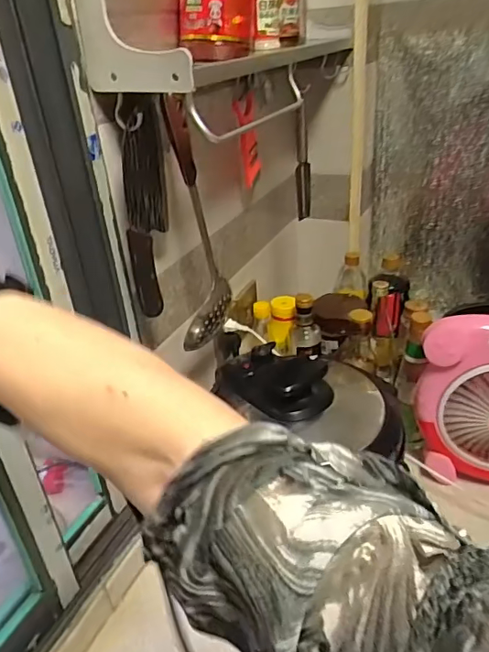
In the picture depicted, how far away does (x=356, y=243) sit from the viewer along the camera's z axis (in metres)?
1.280

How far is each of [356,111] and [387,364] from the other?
0.539 m

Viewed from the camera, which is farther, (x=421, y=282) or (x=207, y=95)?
(x=421, y=282)

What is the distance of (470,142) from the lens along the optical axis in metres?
1.179

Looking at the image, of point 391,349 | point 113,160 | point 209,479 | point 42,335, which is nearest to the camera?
point 209,479

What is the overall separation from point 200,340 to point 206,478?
0.511 meters

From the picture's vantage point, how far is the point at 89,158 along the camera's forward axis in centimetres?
57.1

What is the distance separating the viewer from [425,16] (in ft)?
3.497

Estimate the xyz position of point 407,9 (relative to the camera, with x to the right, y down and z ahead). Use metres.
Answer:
(0.337, -0.652, 1.076)

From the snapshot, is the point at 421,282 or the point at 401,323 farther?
the point at 421,282

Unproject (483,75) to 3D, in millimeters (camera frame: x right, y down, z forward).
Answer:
(496, -521, 1085)

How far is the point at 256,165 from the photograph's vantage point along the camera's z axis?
887mm

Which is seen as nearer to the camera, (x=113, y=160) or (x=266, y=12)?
(x=113, y=160)

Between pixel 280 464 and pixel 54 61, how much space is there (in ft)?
1.596

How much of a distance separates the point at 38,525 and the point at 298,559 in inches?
20.21

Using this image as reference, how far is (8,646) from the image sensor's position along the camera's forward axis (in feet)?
1.996

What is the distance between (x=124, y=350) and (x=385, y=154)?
3.727 feet

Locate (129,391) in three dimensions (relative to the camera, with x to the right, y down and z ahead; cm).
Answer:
(-5.7, 3.3, 25.9)

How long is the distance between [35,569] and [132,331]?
30.8cm

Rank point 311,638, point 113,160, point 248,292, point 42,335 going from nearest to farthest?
point 311,638
point 42,335
point 113,160
point 248,292

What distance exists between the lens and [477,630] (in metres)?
0.167

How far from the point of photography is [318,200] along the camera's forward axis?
1.233 m

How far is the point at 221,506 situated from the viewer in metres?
0.225
